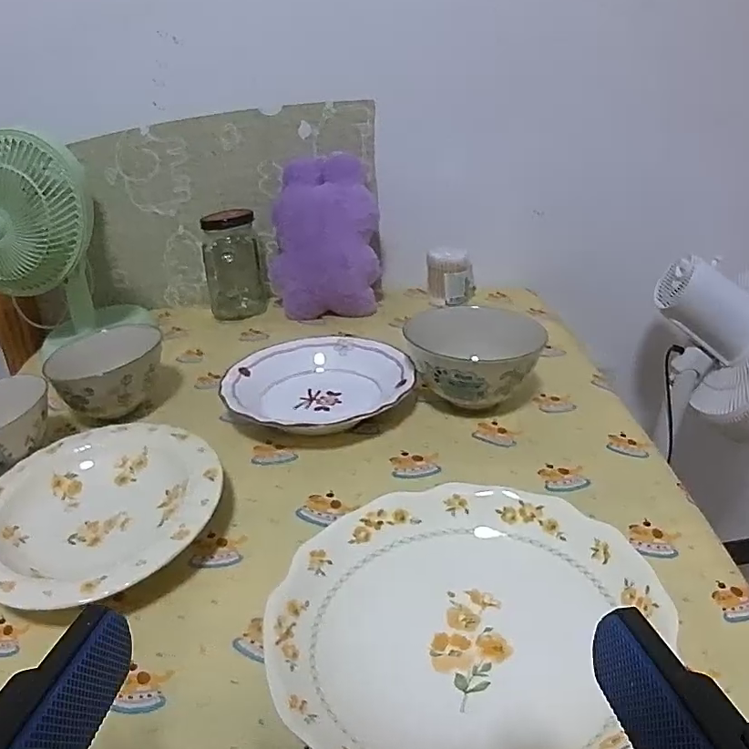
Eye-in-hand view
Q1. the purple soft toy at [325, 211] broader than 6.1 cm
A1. Yep.

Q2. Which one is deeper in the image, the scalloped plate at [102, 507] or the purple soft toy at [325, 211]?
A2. The purple soft toy.

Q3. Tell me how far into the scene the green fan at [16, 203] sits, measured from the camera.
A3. 493 mm.

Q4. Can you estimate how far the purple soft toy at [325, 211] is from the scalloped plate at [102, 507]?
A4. 452 mm.

